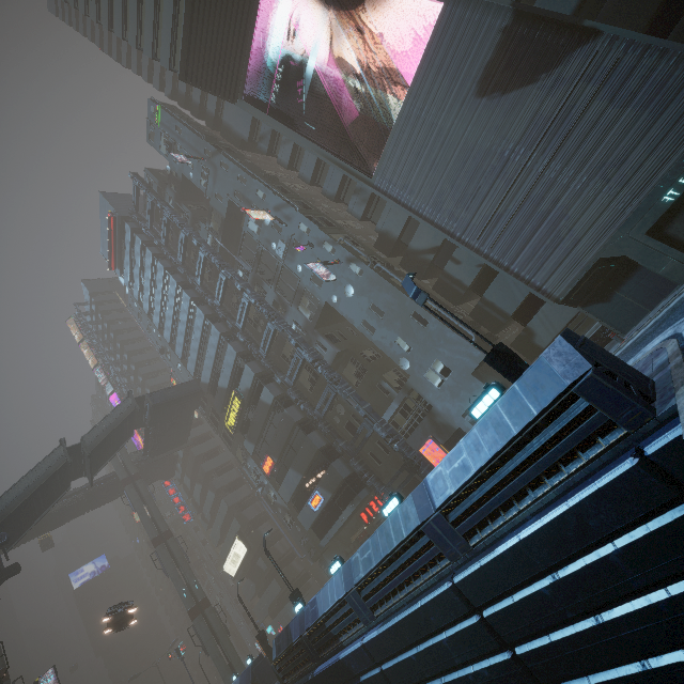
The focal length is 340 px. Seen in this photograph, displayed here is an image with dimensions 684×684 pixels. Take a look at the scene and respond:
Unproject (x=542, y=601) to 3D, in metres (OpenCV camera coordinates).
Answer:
(4.44, 5.74, 7.58)

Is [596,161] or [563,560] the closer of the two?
[563,560]

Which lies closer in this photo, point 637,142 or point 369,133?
point 637,142

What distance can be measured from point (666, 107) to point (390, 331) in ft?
53.1

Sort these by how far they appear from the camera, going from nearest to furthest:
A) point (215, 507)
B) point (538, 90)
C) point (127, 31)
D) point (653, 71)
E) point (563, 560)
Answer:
1. point (563, 560)
2. point (653, 71)
3. point (538, 90)
4. point (127, 31)
5. point (215, 507)

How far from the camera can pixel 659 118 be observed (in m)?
12.4

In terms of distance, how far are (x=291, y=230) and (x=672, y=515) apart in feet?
89.2

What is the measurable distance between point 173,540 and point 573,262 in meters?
49.0

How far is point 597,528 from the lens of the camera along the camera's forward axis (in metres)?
6.53

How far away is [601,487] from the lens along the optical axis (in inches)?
250

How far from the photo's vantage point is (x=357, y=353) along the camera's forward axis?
28719 mm

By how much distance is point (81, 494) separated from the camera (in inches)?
1698

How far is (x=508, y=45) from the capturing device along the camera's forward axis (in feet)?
48.6

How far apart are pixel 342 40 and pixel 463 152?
1242 inches

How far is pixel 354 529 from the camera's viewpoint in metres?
31.2

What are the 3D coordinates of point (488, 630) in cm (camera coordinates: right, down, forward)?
(375, 735, 873)

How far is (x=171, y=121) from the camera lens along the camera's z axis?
1423 inches

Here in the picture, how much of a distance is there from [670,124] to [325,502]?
96.8 feet

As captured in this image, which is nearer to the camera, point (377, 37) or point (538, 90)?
point (538, 90)

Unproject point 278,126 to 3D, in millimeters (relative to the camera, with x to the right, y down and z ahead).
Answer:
(-4555, -15427, 24500)

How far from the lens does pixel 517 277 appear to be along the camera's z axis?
16.6 m

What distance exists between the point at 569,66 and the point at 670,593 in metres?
17.6

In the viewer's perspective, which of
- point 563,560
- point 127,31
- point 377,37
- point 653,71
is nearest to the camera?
point 563,560
